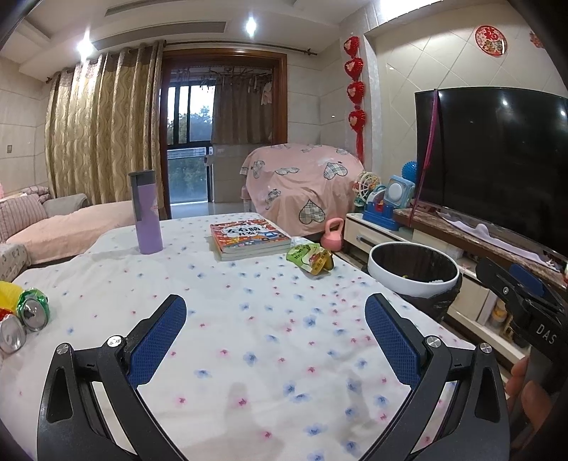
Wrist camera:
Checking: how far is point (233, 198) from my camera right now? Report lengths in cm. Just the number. 373.9
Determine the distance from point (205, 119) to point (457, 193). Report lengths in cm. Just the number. 373.6
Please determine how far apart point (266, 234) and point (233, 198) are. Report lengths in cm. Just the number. 333.5
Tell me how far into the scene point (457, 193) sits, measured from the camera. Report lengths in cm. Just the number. 87.5
